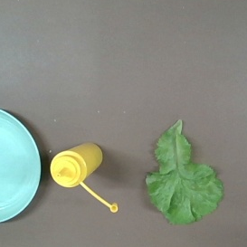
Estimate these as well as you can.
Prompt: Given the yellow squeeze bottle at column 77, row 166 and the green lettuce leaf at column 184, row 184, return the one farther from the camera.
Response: green lettuce leaf

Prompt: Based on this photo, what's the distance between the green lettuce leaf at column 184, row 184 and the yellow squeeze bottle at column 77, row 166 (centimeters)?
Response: 20.6

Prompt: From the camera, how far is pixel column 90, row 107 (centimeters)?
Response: 58.7

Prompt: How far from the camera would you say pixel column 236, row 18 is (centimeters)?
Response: 55.7

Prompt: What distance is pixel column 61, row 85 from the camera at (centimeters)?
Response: 59.0

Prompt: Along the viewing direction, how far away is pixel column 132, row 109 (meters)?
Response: 0.580

